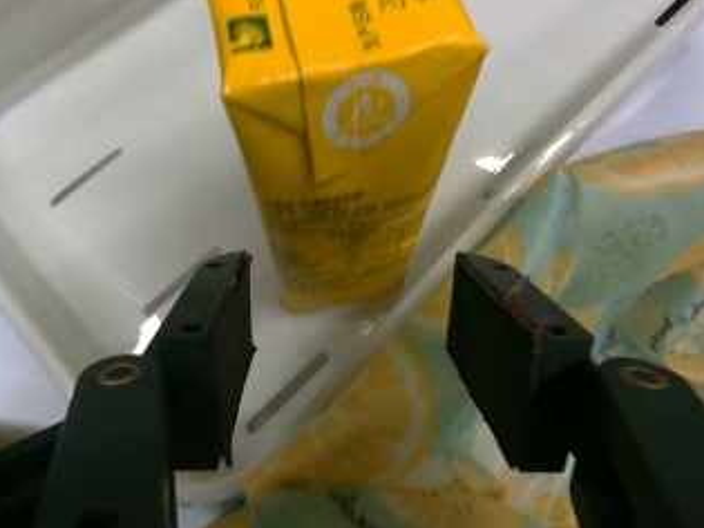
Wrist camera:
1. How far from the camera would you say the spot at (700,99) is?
25.3 centimeters
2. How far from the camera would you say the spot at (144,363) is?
6.8 centimeters
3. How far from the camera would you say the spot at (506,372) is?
8.2 centimeters
